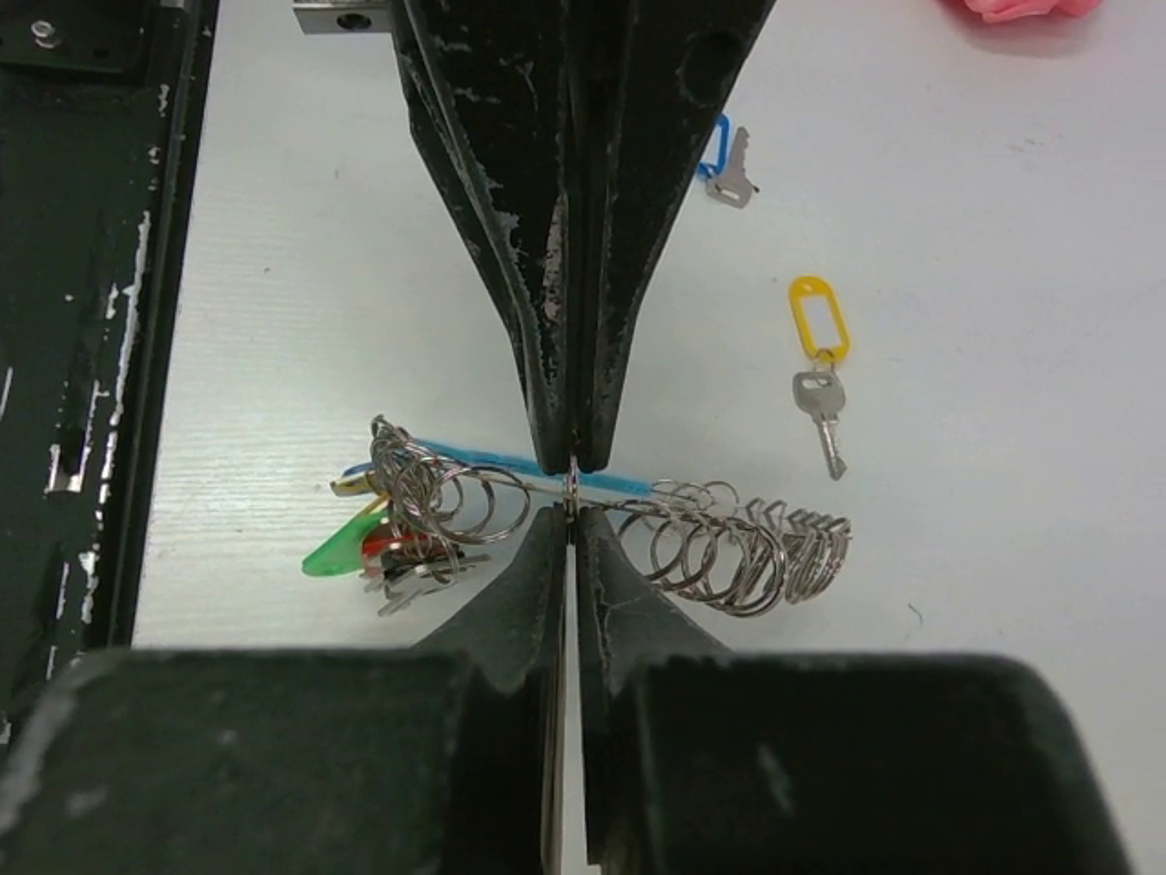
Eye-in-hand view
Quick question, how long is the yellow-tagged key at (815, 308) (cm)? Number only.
4.8
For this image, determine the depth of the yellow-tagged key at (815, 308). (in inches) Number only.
13.6
